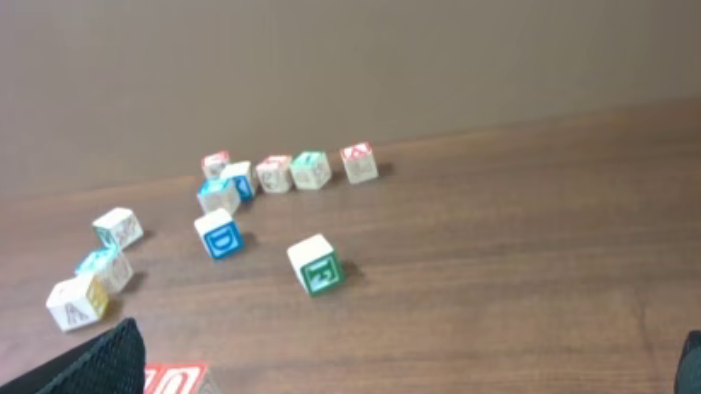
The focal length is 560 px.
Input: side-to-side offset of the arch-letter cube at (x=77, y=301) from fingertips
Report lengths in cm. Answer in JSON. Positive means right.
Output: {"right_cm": -26.7}
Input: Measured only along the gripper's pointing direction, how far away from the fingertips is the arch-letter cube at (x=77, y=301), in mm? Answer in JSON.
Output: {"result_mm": 275}
